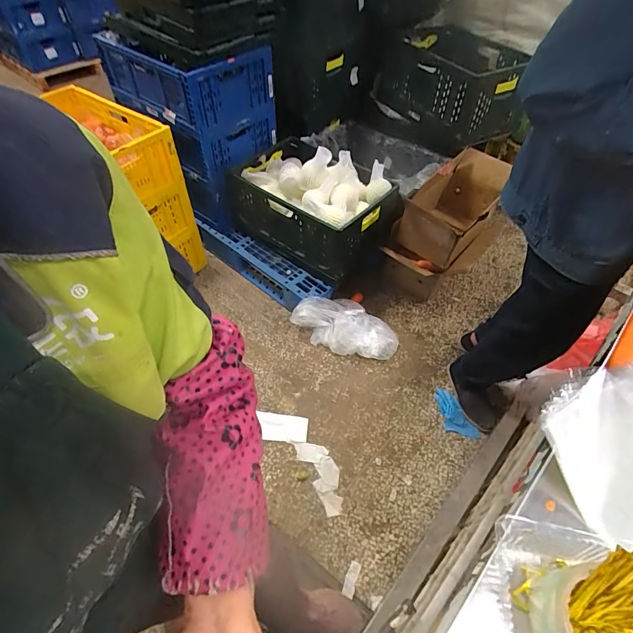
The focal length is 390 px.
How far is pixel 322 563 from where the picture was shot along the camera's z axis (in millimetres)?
1149

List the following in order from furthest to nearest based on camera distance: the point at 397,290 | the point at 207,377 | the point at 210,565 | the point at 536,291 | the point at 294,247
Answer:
1. the point at 397,290
2. the point at 294,247
3. the point at 536,291
4. the point at 207,377
5. the point at 210,565

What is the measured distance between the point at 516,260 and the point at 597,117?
1306 mm

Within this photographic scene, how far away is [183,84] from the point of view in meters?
1.31

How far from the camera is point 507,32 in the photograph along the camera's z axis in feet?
5.85

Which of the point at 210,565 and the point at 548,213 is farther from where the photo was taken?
the point at 548,213

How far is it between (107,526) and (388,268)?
1.57 meters

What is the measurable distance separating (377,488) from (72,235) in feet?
4.23

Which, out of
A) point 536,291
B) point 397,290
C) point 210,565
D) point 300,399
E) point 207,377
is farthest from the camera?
point 397,290

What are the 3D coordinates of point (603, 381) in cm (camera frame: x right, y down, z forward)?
(37.7, 8.6, 51.9)

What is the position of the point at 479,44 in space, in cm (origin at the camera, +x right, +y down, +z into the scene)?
(65.0, -108.6, 157.3)

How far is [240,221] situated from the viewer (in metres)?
1.72

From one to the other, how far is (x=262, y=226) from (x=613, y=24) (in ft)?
4.17

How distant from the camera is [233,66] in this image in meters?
1.34

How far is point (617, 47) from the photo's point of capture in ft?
1.89

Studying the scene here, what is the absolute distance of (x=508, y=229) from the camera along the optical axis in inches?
74.72

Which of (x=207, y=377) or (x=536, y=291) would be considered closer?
(x=207, y=377)

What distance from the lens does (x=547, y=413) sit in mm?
469

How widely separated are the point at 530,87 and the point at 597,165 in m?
0.17

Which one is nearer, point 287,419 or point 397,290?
point 287,419

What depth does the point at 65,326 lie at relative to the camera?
19.2cm

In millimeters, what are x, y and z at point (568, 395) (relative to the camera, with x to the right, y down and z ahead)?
(311, 98, 487)

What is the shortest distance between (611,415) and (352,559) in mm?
915
